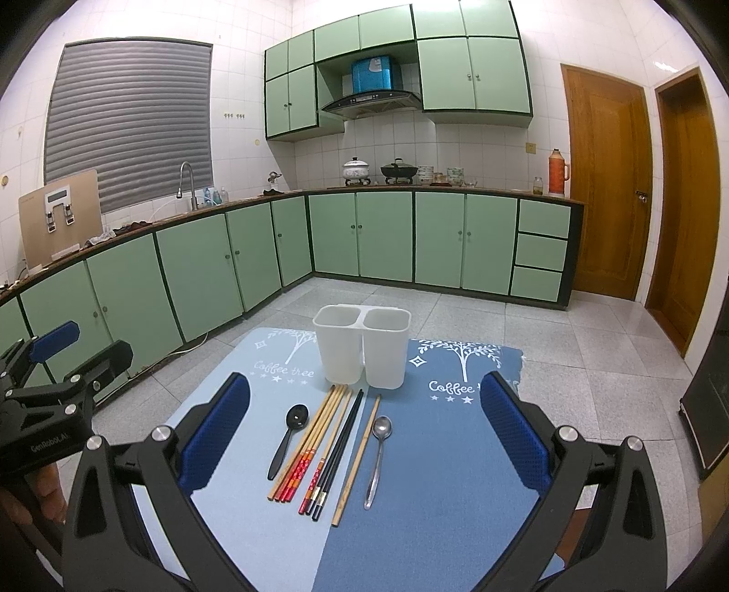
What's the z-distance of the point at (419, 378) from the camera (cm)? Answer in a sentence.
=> The z-distance from the camera to the point at (419, 378) is 47.6 cm.
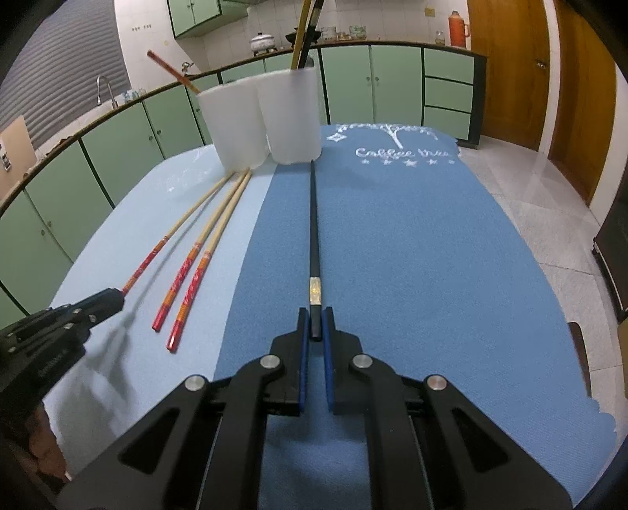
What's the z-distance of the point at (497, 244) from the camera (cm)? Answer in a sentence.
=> The z-distance from the camera to the point at (497, 244) is 15.9 cm.
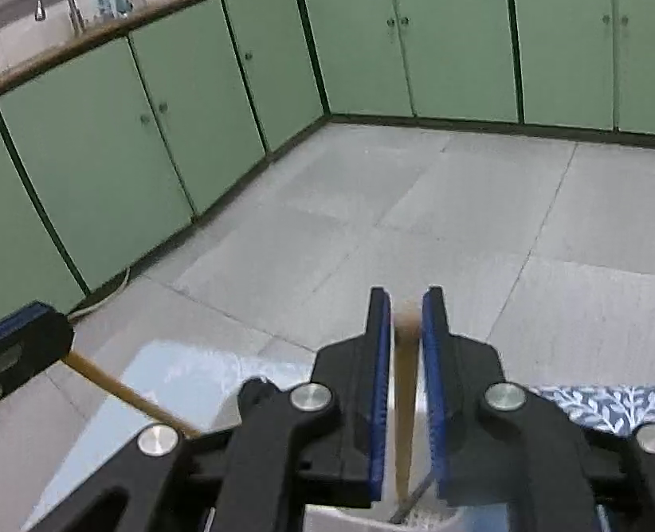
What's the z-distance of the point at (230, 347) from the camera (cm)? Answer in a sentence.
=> The z-distance from the camera to the point at (230, 347) is 125.1 cm.
